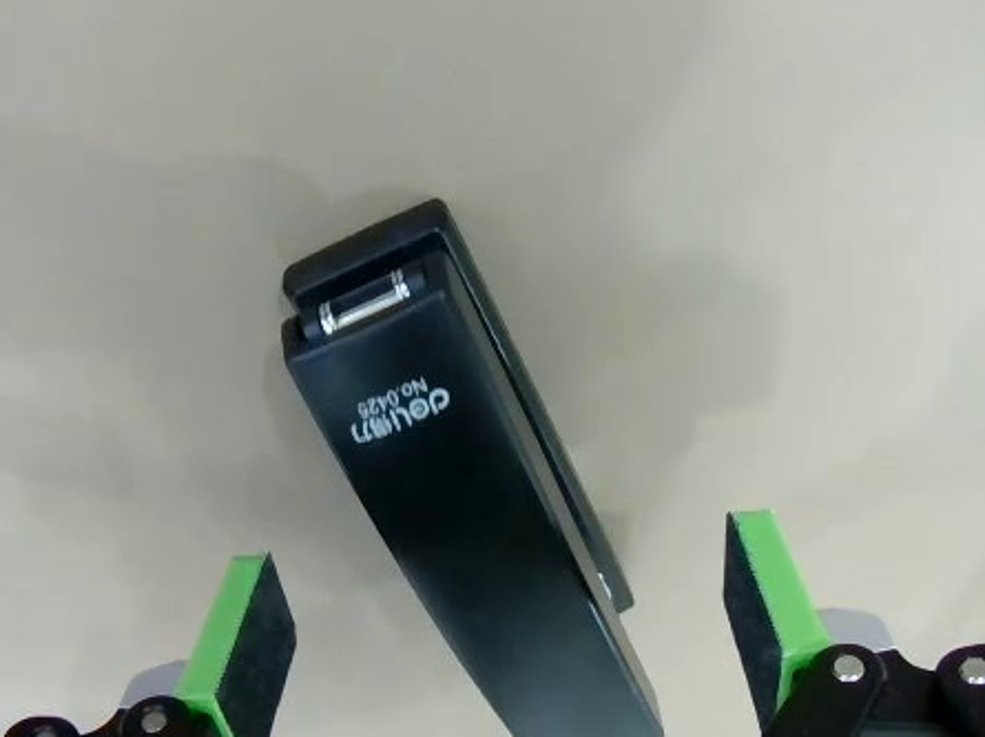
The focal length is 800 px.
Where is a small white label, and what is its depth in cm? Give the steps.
Pixel: (386, 412)
Endpoints: (350, 430), (443, 389)
Size in pixels = √((443 - 350)² + (430 - 389)²) = 102 px
Real size ≈ 1.6 cm
Distance from the camera = focal length · real size / size in pixels = 800 · 1.6 / 102 = 12.5 cm
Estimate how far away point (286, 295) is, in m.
0.139
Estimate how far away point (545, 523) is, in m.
0.128
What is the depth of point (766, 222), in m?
0.153
